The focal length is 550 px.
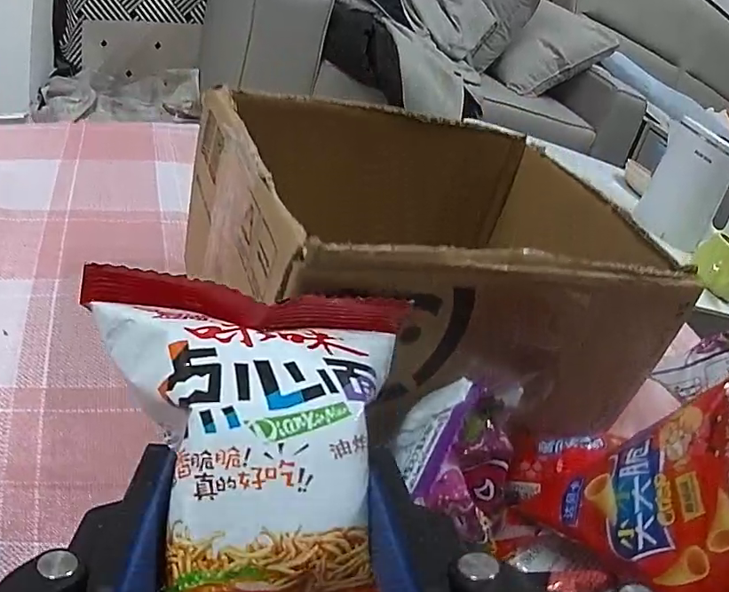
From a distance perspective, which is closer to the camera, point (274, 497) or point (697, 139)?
point (274, 497)

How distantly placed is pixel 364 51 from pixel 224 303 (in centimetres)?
169.4

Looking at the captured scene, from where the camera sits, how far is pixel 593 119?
7.108 feet

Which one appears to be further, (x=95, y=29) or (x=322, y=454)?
(x=95, y=29)

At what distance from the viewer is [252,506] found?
0.314 ft

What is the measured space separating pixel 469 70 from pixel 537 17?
0.57m

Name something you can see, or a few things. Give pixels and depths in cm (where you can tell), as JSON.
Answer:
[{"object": "purple packet", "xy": [462, 465]}, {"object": "grey sofa", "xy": [520, 111], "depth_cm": 189.2}, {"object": "red cone-chip bag", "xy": [684, 518]}, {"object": "open cardboard box", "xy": [506, 314]}]

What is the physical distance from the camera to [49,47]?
6.018 ft

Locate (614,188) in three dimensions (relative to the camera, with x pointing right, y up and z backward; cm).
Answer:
(69.1, 29.4, -136.4)

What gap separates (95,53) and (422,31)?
4.677 feet

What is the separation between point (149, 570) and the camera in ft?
0.26

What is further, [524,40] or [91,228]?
[524,40]

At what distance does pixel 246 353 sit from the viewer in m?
0.11

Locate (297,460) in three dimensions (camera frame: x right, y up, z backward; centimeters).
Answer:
(-1.2, -3.2, -10.2)

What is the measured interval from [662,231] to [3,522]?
1.37m

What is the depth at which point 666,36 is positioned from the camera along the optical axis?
2.77m

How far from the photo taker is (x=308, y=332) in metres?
0.13

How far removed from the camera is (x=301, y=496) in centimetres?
10.0
